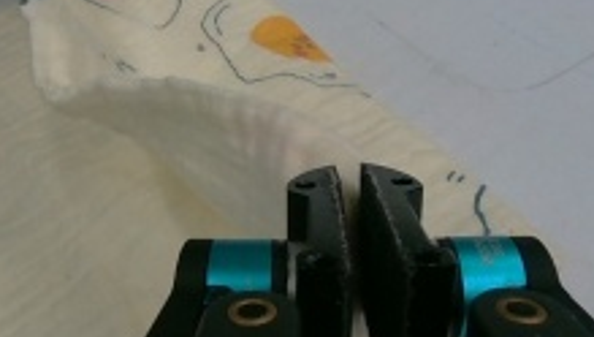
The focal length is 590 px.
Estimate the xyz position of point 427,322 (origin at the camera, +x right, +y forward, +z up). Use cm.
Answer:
(1.8, 7.9, -2.1)

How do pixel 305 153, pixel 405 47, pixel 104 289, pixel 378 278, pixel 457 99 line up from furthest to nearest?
pixel 405 47 > pixel 457 99 > pixel 104 289 > pixel 305 153 > pixel 378 278

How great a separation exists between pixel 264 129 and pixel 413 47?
10.8 cm

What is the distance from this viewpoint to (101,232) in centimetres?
21.0

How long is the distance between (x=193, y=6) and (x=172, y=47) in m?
0.026

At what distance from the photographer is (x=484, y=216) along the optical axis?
19.1cm

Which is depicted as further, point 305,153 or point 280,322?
point 305,153

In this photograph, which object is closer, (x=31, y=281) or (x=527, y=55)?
(x=31, y=281)

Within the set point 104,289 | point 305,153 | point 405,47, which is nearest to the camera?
point 305,153

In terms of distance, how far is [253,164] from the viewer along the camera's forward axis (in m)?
0.171

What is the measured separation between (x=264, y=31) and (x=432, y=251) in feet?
0.625

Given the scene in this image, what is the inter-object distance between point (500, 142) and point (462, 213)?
1.35 inches

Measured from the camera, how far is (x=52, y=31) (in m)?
0.227

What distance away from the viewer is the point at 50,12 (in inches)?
9.06

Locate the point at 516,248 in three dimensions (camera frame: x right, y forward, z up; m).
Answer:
(0.032, 0.085, -0.012)

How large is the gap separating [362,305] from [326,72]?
14.9cm

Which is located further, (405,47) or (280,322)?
(405,47)

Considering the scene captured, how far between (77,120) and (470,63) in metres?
0.164

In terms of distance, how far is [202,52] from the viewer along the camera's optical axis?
248 mm

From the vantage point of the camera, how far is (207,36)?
0.254 m

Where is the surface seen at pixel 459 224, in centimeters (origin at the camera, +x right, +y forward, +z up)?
(5.2, 18.9, -1.8)

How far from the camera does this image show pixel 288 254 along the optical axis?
0.088 metres

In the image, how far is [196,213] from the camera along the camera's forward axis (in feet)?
0.686
